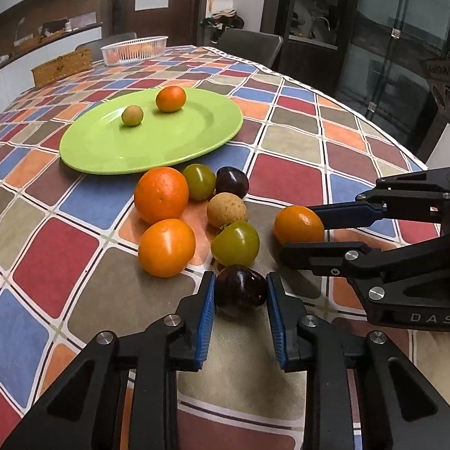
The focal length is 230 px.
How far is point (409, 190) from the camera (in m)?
0.119
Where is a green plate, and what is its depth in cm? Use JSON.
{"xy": [98, 145], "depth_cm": 20.5}
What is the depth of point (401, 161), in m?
0.277
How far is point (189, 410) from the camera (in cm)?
8.2
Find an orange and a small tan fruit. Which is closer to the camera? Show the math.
Orange: pixel (168, 243), depth ~ 11.7 cm
Small tan fruit: pixel (225, 208), depth ~ 14.3 cm
Comparison: 11.7 < 14.3
Answer: orange
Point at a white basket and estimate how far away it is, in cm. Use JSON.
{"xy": [145, 48], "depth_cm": 55.3}
